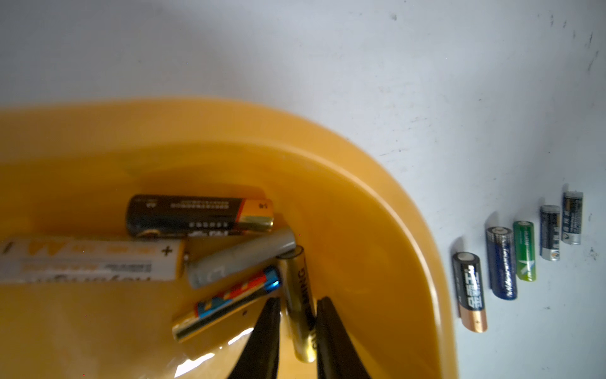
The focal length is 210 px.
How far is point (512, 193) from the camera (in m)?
0.159
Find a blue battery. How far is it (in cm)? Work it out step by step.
Position in the image: (499, 236)
Endpoints: (498, 226), (506, 299)
Apparent size = sqrt((506 - 498)^2 + (299 - 226)^2) = 73 px
Real size: about 5.0 cm
Distance from the camera = focal length * real size / apparent size = 210 * 5.0 / 73 = 14.4 cm
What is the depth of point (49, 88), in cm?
7.1
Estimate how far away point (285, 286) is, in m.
0.092
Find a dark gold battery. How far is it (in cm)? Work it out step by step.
Position in the image: (291, 261)
Endpoints: (289, 251), (308, 362)
Apparent size = sqrt((308 - 289)^2 + (362 - 251)^2) = 113 px
Real size: about 4.7 cm
Distance from the camera = focal length * real size / apparent size = 210 * 4.7 / 113 = 8.7 cm
